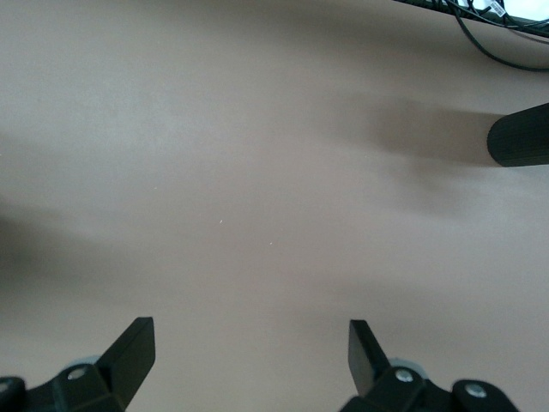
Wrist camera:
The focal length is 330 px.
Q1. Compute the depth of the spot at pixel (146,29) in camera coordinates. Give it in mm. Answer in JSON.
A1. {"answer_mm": 574}

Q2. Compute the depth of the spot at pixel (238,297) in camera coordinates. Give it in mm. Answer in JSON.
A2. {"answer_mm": 610}

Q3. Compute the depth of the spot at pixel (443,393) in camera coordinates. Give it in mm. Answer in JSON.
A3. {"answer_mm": 103}

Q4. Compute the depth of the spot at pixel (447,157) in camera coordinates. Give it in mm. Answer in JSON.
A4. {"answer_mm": 605}

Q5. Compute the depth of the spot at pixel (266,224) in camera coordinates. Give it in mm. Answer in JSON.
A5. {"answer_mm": 603}

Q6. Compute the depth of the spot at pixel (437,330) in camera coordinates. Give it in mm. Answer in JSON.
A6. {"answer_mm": 626}

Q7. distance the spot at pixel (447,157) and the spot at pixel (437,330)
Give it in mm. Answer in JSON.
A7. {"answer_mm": 325}

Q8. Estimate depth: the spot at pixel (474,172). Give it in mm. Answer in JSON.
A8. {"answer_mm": 609}

